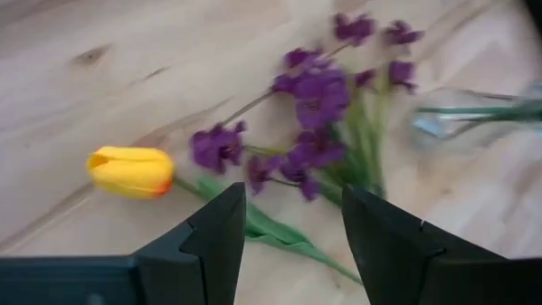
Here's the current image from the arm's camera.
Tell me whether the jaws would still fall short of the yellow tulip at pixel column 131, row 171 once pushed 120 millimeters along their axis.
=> No
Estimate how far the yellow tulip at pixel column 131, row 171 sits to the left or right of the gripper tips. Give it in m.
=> left 0.089
